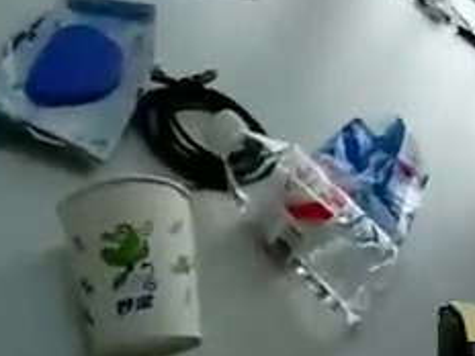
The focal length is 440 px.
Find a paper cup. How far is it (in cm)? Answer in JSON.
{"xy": [130, 240], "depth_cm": 19.6}
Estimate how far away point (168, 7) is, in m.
0.52
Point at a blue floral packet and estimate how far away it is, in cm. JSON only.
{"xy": [371, 160], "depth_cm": 38.0}
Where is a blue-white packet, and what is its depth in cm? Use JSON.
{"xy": [89, 129], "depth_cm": 31.5}
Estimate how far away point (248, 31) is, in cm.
53.3
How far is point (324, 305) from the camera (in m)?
0.27
